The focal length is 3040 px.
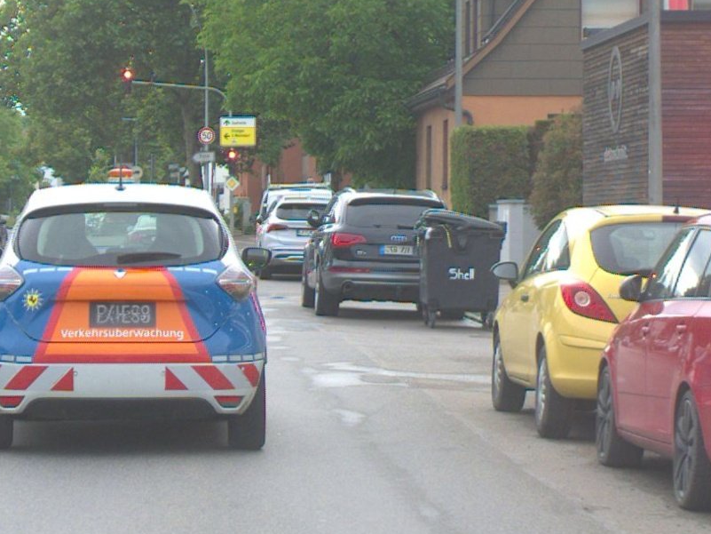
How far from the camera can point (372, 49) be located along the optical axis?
235ft

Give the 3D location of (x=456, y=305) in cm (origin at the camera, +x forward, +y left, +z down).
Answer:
(3791, -125, 47)

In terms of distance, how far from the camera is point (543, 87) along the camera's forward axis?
62.6 metres

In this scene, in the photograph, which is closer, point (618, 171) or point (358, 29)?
point (618, 171)

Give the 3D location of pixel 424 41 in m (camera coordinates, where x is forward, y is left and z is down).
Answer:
(71.84, -1.62, -5.27)

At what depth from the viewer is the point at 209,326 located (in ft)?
55.2

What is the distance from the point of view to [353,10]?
7000cm

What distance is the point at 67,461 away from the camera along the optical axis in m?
17.0

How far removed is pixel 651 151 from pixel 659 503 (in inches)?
1109

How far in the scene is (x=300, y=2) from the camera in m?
71.9

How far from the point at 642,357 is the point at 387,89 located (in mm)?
54400

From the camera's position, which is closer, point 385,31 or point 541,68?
point 541,68

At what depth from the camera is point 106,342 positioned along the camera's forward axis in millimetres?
16797

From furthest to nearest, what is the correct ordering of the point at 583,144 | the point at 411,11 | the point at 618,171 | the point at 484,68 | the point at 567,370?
1. the point at 411,11
2. the point at 484,68
3. the point at 583,144
4. the point at 618,171
5. the point at 567,370

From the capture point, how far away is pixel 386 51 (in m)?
72.4

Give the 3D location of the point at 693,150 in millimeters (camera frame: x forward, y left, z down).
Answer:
(40349, -4446, -1521)

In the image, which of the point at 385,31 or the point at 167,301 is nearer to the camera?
the point at 167,301

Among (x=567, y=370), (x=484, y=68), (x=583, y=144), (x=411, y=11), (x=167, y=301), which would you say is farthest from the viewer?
(x=411, y=11)

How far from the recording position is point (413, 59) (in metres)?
72.1

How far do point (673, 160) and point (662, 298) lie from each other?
2483 centimetres

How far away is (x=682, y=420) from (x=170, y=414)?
294 cm

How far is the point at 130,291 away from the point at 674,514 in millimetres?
3570

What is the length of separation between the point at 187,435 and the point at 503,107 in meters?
46.2
